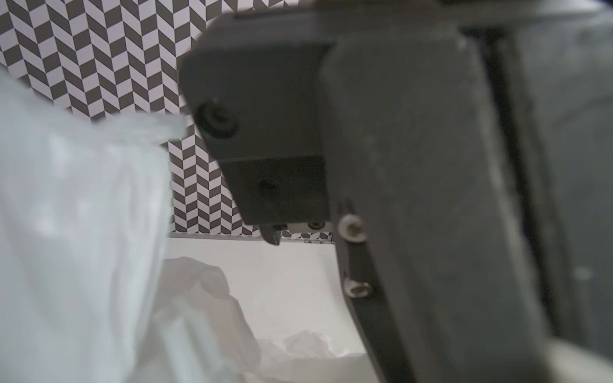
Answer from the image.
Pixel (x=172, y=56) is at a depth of 470 mm.
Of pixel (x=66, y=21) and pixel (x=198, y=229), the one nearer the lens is pixel (x=66, y=21).
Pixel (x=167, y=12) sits 445 mm from the camera.
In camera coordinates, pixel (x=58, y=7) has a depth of 419 mm.
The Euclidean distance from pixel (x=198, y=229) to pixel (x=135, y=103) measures 248 mm.
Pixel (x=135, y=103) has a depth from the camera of 489 mm.
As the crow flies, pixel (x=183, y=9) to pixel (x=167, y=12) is 23 mm.
